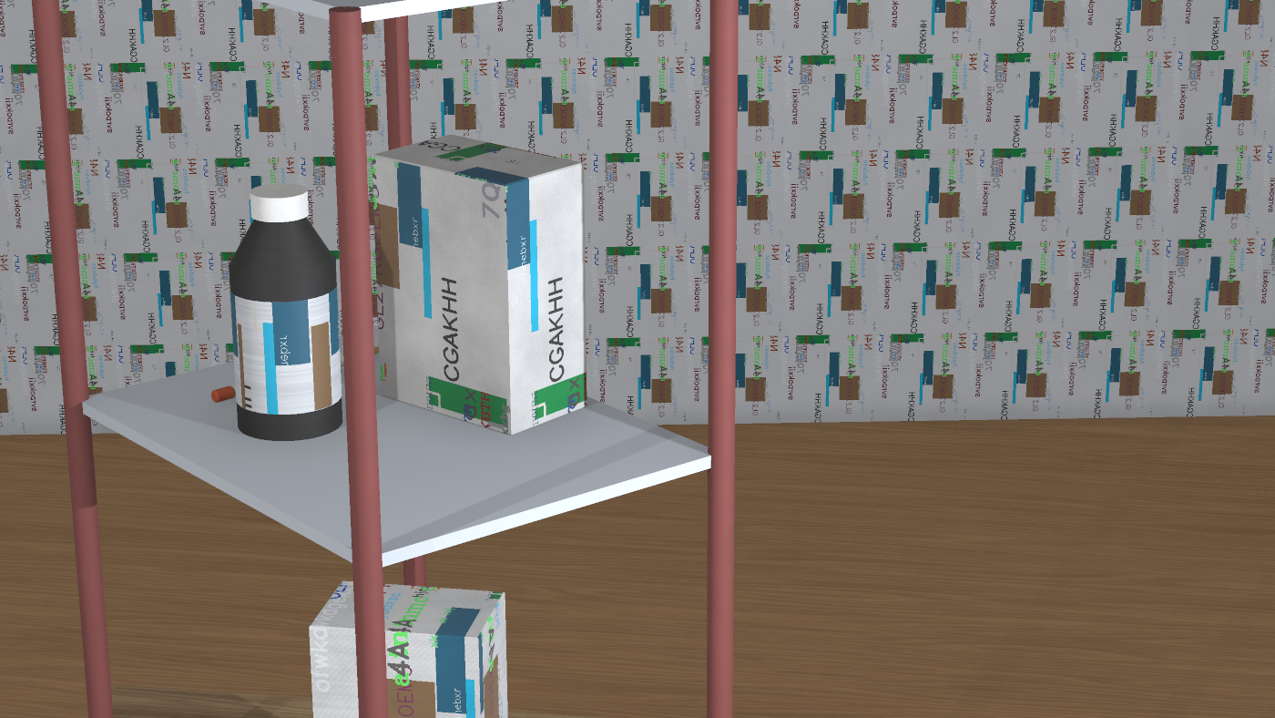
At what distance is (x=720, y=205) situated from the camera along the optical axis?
51.66 inches

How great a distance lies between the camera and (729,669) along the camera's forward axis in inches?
54.96

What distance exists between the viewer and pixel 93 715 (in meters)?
1.50

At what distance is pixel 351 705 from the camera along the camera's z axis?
1.44 m

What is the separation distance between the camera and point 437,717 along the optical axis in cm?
143.2

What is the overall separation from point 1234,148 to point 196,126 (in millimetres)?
1668

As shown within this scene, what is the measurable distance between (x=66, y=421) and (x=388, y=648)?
0.22 metres

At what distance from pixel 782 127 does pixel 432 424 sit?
9.268 feet

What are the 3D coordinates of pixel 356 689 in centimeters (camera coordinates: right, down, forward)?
(-15.5, 18.2, 143.6)

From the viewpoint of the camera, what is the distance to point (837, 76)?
4.16m

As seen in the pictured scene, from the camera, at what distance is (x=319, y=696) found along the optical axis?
4.730 feet

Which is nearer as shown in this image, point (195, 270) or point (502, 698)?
point (502, 698)

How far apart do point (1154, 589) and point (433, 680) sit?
241.5cm

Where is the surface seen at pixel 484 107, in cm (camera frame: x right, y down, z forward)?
(-24.3, -39.9, 415.3)

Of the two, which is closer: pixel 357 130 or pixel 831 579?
pixel 357 130

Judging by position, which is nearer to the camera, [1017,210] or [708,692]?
[708,692]

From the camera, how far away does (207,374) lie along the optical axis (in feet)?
4.87

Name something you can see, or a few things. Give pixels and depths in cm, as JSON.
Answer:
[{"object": "bottle", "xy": [285, 322], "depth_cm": 136.0}]
